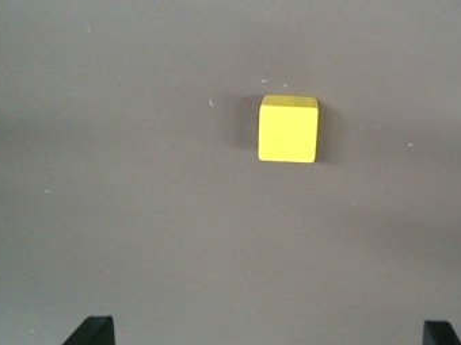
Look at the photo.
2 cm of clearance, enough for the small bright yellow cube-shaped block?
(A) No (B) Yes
A
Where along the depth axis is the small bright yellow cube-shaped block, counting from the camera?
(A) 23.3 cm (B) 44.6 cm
B
